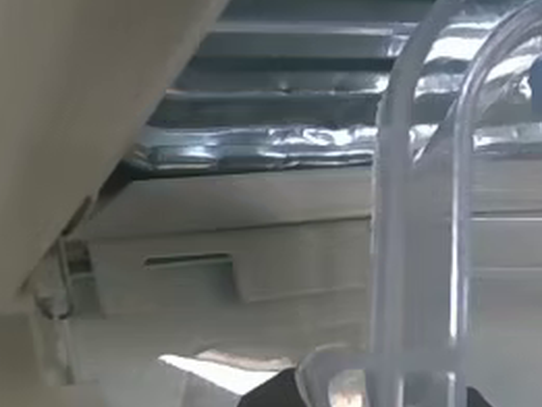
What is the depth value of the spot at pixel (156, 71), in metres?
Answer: The spot at pixel (156, 71) sits 0.08 m from the camera.
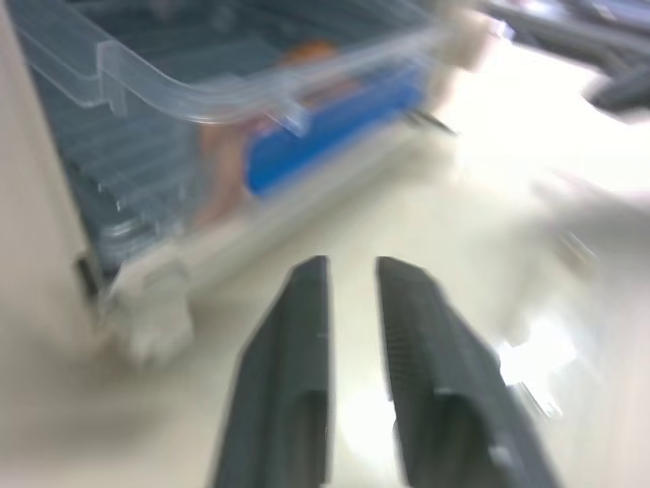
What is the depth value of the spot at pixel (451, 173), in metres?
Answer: The spot at pixel (451, 173) sits 0.29 m from the camera.
